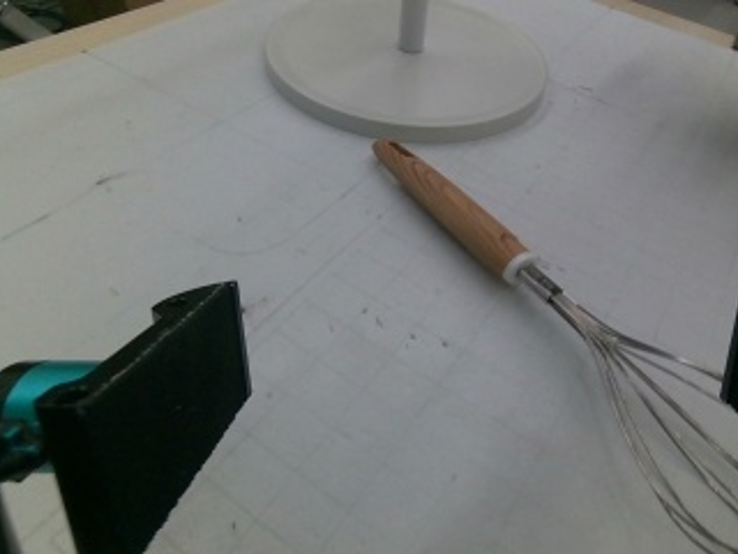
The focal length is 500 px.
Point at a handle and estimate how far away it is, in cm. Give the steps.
Location: (485, 236)
Edges: (437, 220), (462, 193)
Size in the image = sqrt((462 - 437)^2 + (220 - 193)^2) = 37 px
Physical size ≈ 1.9 cm
Distance from the camera = focal length * physical size / size in the image = 500 * 1.9 / 37 = 25.7 cm
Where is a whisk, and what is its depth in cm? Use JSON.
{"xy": [628, 358], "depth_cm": 22.4}
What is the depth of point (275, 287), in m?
0.229
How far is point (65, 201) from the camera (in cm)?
24.7
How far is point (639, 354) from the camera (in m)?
0.229
